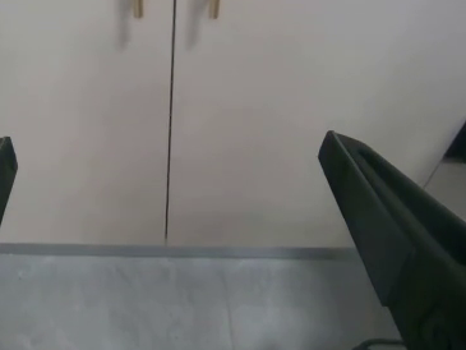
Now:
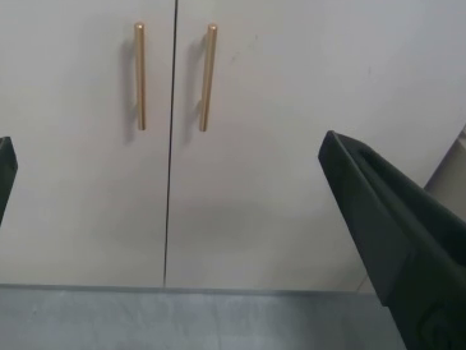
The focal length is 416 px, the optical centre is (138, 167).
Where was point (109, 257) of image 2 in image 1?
[102, 206]
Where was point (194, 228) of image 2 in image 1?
[201, 165]
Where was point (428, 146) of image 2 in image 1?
out of view
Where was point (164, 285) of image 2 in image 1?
[165, 242]
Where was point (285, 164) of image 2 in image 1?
[310, 74]
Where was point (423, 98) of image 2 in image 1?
out of view
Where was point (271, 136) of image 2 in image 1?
[295, 33]
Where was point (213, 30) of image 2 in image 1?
out of view
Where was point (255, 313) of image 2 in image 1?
[269, 279]
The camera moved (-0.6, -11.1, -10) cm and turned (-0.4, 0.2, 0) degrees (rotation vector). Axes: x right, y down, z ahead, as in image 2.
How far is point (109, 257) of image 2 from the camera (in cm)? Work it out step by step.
In image 1: (102, 206)
Lens distortion: small
Without the rotation = (102, 206) rotated by (0.4, -0.2, 0) degrees = (101, 203)
Disparity in y = 203 - 257 = -54 px
Pixels from centre = 203 - 167 = 36 px
Depth = (focal length · move down - pixels from centre · move ahead) / disparity = (416 · (-11.1) - 36 · (-10)) / (-54) = (-4617.6 - (-360)) / (-54) = -4257.6 / (-54) = 78.8 cm
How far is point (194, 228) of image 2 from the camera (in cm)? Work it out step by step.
In image 1: (201, 165)
Lens distortion: small
Without the rotation = (201, 165) rotated by (0.4, -0.2, 0) degrees = (200, 162)
Disparity in y = 162 - 228 = -66 px
Pixels from centre = 162 - 167 = -5 px
Depth = (focal length · move down - pixels from centre · move ahead) / disparity = (416 · (-11.1) - (-5) · (-10)) / (-66) = (-4617.6 - 50) / (-66) = -4667.6 / (-66) = 70.7 cm
